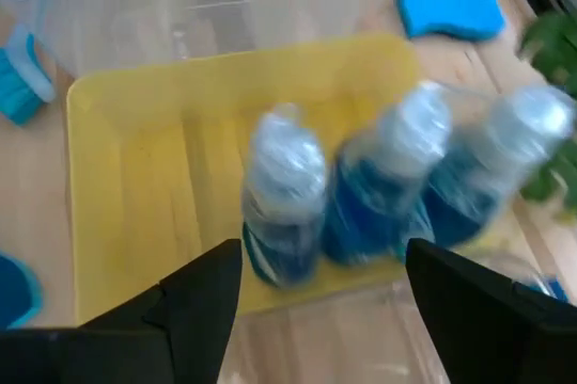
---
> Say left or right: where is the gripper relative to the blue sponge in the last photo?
left
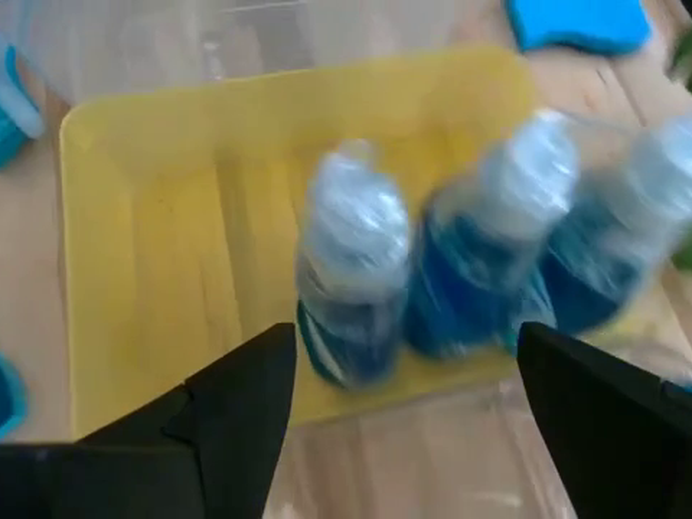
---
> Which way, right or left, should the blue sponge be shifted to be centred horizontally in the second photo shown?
left
